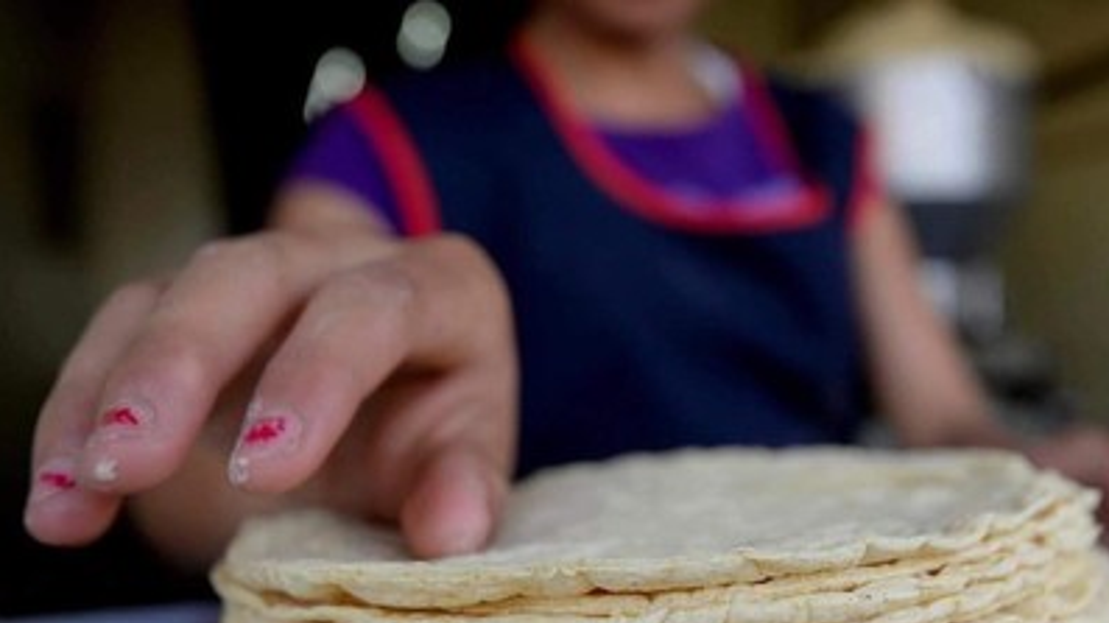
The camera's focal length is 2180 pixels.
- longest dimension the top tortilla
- 145 mm
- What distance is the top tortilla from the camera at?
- 373 mm
